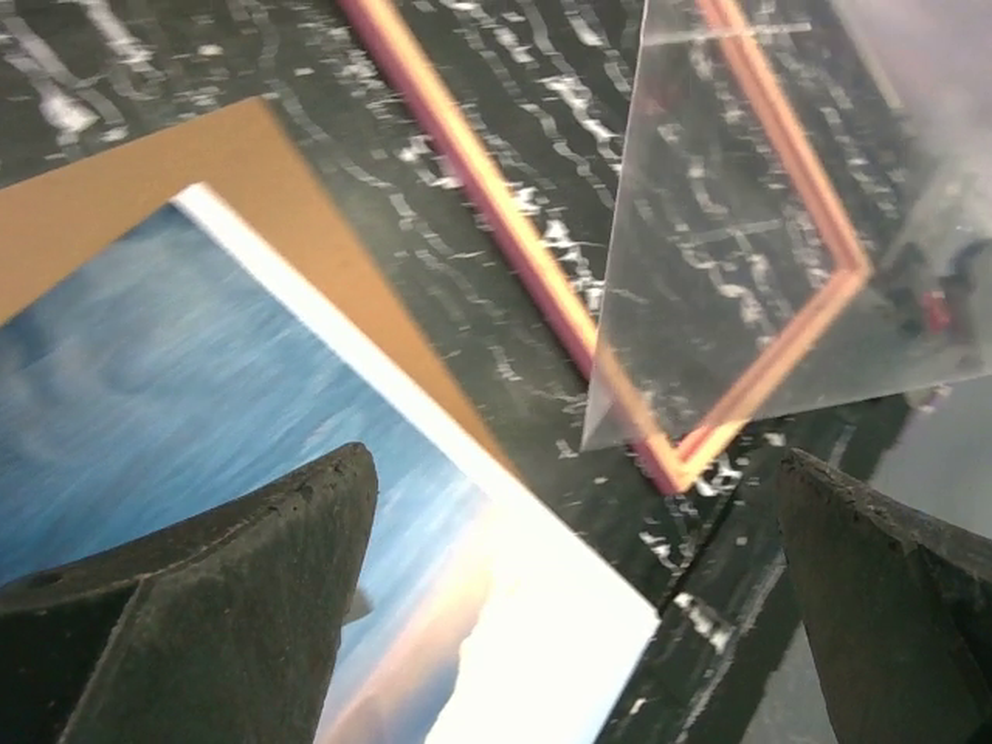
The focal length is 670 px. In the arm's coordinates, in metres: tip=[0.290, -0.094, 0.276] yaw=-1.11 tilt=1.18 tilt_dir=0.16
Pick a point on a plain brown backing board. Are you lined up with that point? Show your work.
Plain brown backing board: pixel (27, 233)
Spot straight below the gripper: (299, 492)
Gap right in the picture ≈ -0.130 m
Gap up in the picture ≈ 0.115 m
Picture right, in the arm's axes = (cos(yaw), sin(yaw)) = (cos(-1.11), sin(-1.11)) = (0.445, -0.896)
Picture up, in the arm's axes = (-sin(yaw), cos(yaw)) = (0.896, 0.445)
Move = gap right · picture right + gap up · picture up = -0.130 · (0.445, -0.896) + 0.115 · (0.896, 0.445) = (0.045, 0.168) m
Target = tip + move = (0.290, -0.094) + (0.045, 0.168) = (0.335, 0.074) m
Length of the move = √(0.045² + 0.168²) = 0.174 m
Lined up (within 0.02 m)? 0.174 ≥ 0.02, so no
